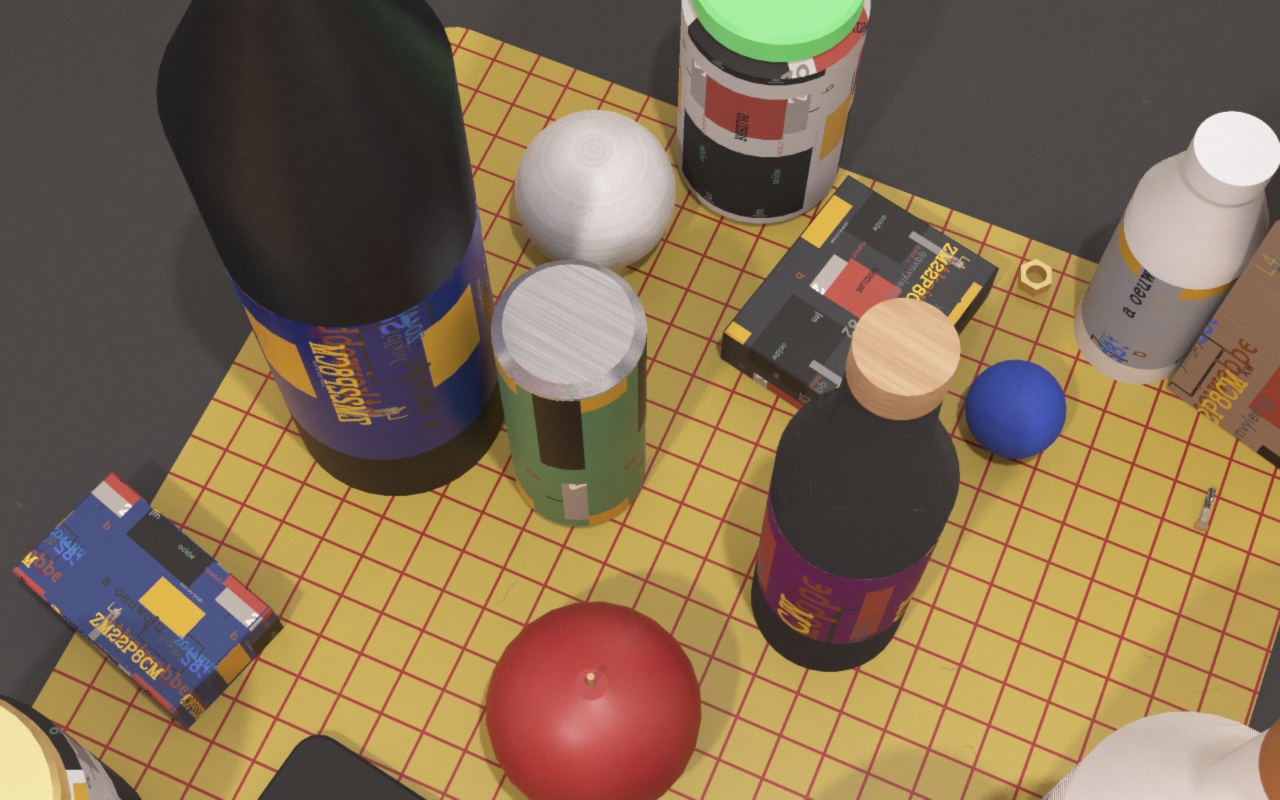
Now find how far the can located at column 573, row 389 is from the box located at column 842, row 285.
~17.6 centimeters
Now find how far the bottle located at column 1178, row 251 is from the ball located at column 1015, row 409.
~9.0 centimeters
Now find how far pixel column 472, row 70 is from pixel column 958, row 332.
~24.7 centimeters
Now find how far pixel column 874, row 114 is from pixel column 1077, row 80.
~9.4 centimeters
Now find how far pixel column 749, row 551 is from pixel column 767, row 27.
~20.6 centimeters
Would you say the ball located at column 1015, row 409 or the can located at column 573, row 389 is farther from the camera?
the ball
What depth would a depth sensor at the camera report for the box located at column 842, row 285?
~73.6 centimeters
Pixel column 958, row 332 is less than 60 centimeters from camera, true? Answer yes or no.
no
